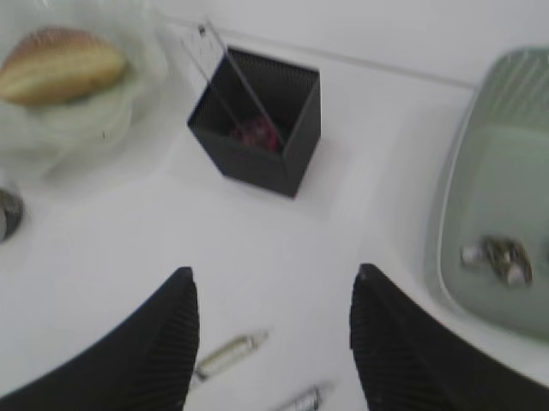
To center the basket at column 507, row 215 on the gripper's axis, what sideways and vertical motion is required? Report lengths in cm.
The gripper should go 19.1 cm to the right and 8.5 cm down.
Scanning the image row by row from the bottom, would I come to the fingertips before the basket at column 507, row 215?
Yes.
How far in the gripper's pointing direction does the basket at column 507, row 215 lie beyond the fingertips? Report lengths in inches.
Close to 7.7 in.
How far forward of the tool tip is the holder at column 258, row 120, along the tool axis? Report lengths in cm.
It's 24.9 cm.
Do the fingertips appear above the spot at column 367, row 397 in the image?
Yes.
